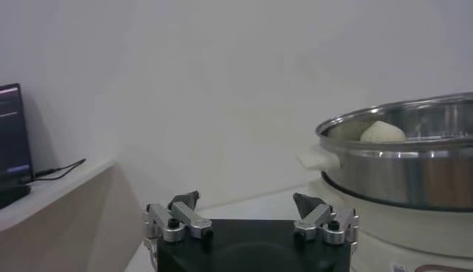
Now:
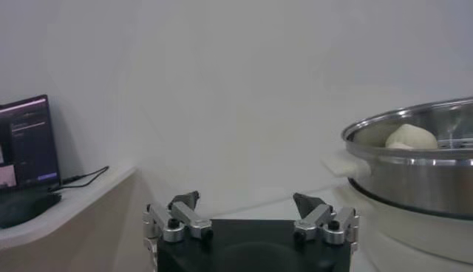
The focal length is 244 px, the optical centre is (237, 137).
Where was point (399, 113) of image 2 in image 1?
[372, 111]
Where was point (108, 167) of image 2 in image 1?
[84, 160]
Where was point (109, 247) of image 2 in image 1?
[84, 243]
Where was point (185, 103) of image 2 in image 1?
[166, 96]
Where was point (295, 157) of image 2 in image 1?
[276, 153]
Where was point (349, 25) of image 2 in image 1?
[331, 24]
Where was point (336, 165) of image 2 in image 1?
[310, 159]
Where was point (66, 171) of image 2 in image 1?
[39, 163]
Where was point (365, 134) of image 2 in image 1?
[340, 130]
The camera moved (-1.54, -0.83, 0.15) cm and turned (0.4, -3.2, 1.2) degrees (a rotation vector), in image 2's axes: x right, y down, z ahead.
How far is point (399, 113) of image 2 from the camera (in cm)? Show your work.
In image 1: (372, 111)
Lens distortion: small
With the camera's turn undone = (372, 111) rotated by (-0.4, 3.2, -1.2) degrees = (390, 109)
Disparity in x = 390 − 399 = -9 px, too small to triangulate
Depth by eye ≈ 45.2 cm
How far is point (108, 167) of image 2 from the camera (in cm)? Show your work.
In image 1: (84, 160)
Lens distortion: small
With the camera's turn undone = (84, 160) rotated by (-0.4, 3.2, -1.2) degrees = (103, 164)
Disparity in x = 103 − 108 = -5 px, too small to triangulate
Depth by eye ≈ 69.6 cm
